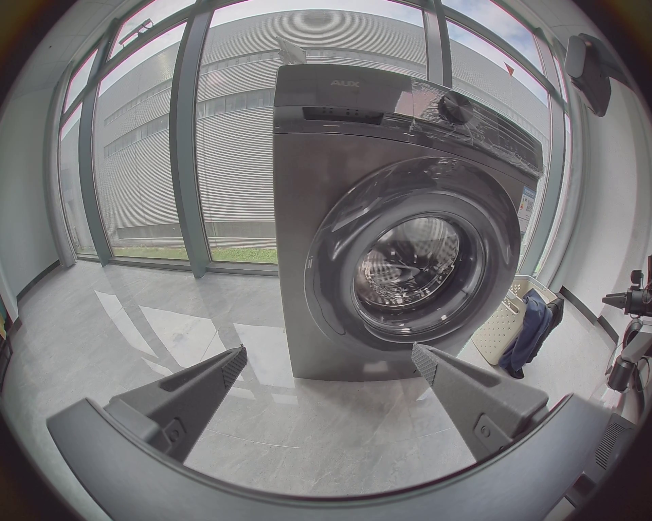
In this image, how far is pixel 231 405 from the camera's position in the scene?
1.455 feet

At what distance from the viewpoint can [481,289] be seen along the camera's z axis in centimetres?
32.3

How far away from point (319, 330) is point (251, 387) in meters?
0.386

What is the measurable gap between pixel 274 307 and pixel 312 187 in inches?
30.55

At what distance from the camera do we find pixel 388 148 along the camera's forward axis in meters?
0.236

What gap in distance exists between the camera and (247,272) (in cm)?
115.8

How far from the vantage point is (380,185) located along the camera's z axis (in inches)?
9.33

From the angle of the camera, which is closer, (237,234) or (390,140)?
(390,140)

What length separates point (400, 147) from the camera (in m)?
0.233

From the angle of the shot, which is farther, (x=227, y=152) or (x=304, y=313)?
(x=227, y=152)

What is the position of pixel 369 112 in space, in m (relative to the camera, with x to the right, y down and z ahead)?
(0.065, -0.216, 0.207)

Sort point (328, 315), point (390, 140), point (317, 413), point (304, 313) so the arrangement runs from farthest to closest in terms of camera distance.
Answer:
1. point (317, 413)
2. point (304, 313)
3. point (328, 315)
4. point (390, 140)

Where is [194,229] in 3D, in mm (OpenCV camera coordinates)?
(-862, -204, 998)

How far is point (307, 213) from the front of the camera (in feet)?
0.963

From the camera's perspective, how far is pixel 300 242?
12.54 inches

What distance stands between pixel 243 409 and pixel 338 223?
25.30 inches

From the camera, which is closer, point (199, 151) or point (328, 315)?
point (328, 315)

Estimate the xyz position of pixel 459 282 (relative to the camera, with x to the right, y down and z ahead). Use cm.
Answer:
(31.6, 5.3, 35.3)

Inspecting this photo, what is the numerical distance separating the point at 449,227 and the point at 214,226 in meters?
1.287

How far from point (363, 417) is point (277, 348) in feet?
1.383

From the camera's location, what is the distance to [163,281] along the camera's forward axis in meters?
1.016

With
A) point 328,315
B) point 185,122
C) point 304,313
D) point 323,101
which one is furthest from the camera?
point 185,122

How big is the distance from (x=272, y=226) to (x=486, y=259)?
1067mm
